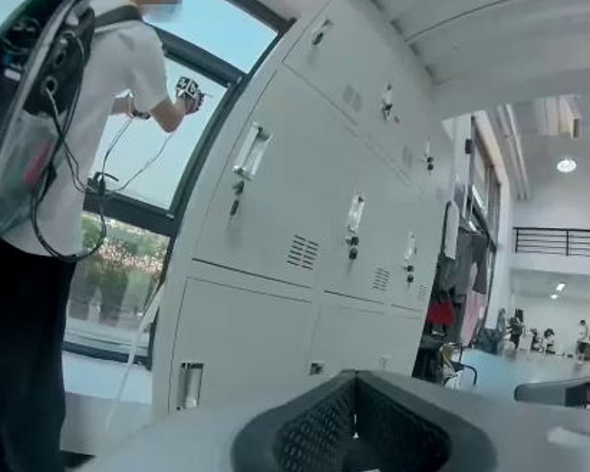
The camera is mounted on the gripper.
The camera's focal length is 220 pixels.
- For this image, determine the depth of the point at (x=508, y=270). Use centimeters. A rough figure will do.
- 410 centimeters
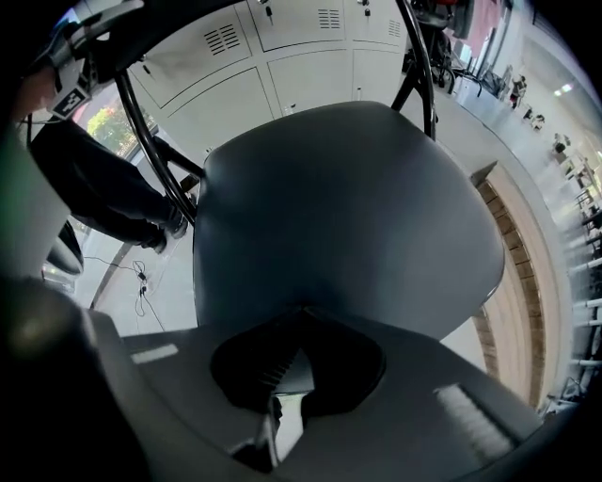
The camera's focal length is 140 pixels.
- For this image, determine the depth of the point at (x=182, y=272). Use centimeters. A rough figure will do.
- 54 centimeters
